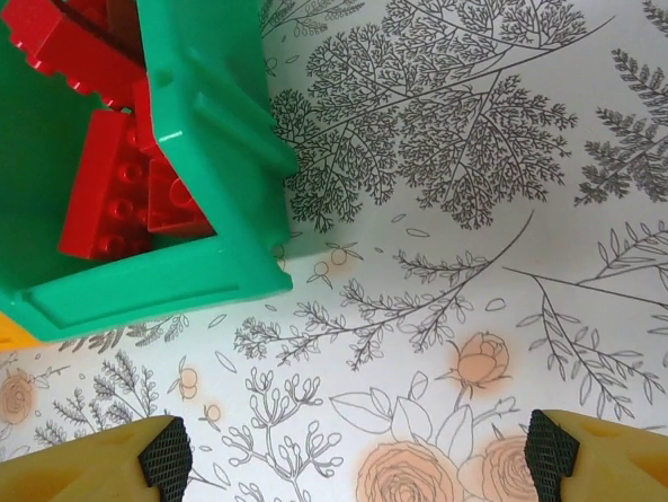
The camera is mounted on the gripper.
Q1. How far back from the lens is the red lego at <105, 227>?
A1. roughly 18.6 centimeters

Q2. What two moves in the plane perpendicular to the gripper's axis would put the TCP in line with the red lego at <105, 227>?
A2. left: 10.6 centimeters, then up: 0.8 centimeters

